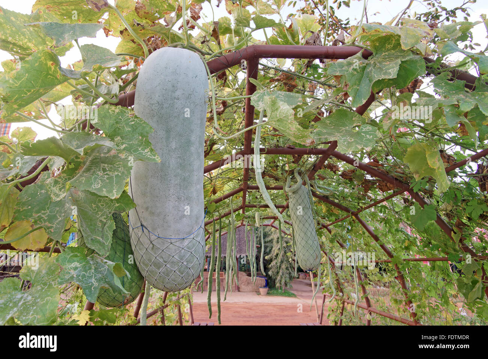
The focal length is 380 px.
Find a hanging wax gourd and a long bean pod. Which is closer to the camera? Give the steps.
Hanging wax gourd: pixel (175, 170), depth ≈ 115.9 cm
Long bean pod: pixel (218, 269), depth ≈ 245.0 cm
Depths: 115.9 < 245.0
Closer to the camera: hanging wax gourd
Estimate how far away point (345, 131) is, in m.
1.386
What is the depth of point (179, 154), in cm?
116.7
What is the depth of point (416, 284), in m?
3.405
